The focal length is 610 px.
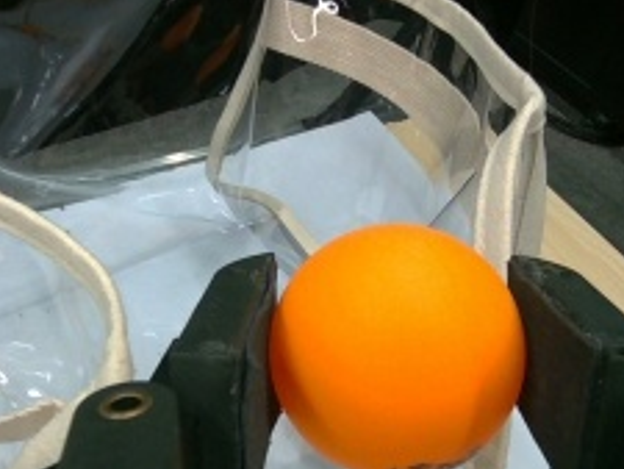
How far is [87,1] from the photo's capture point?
25.3cm

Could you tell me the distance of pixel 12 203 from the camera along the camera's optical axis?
0.161 meters

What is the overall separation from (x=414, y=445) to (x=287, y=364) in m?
0.021

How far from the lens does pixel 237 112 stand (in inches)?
13.13

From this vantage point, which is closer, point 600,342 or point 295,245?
point 600,342

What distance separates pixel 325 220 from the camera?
1.349ft

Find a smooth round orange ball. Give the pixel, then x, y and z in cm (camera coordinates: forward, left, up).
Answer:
(395, 348), at (7.9, -1.1, -1.5)

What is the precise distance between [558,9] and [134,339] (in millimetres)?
1428

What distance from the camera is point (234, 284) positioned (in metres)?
0.092

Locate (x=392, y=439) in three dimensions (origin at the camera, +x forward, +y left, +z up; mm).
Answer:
(79, -11, -27)

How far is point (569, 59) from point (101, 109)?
1.456 metres

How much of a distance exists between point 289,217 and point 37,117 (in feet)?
0.561

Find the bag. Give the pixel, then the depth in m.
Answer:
(506, 145), 0.159 m

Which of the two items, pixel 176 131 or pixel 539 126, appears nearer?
pixel 539 126

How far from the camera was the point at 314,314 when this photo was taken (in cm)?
8.5

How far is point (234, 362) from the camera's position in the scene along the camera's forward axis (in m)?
0.071

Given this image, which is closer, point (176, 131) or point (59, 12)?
point (59, 12)

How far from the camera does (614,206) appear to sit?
136.0 centimetres

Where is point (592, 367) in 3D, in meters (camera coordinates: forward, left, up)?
(0.070, -0.034, -0.016)
